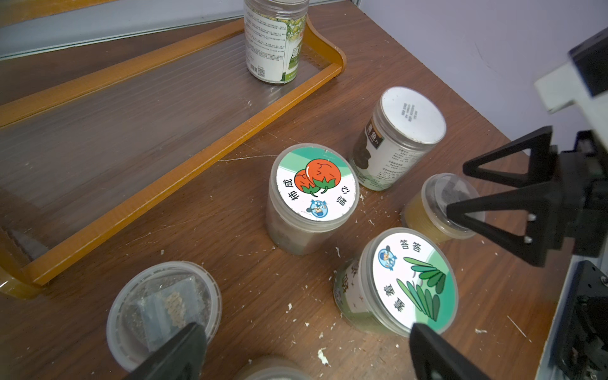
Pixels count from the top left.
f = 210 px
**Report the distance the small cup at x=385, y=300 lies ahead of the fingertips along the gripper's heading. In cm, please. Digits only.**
5.3

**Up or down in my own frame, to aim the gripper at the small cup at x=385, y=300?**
down

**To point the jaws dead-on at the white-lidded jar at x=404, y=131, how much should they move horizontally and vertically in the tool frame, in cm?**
11.0 to the right, 4.7 up

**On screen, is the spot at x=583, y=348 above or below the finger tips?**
Below

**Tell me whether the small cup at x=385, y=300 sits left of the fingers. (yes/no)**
No

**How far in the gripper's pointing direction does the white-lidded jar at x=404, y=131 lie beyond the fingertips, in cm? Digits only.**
18.0

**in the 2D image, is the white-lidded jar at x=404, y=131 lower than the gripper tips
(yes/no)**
No

